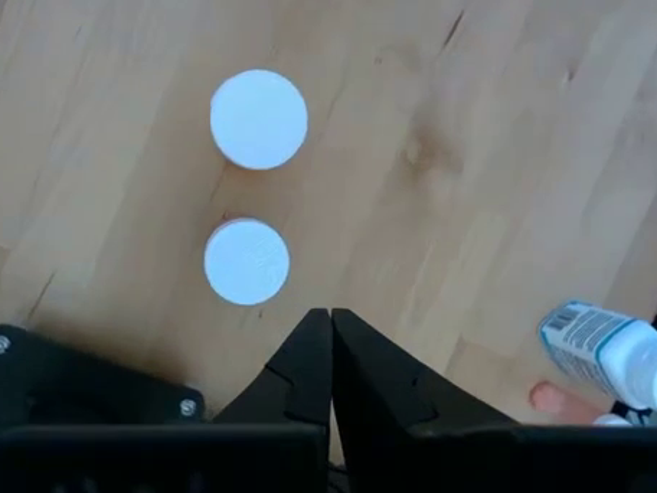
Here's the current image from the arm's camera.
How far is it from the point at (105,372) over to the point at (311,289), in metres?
0.130 metres
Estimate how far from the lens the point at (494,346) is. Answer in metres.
0.337 metres
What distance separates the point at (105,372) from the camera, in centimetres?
24.6 centimetres
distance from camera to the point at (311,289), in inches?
11.7 inches
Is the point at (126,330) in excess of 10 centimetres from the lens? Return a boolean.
true
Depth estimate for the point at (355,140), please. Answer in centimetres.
29.3 centimetres
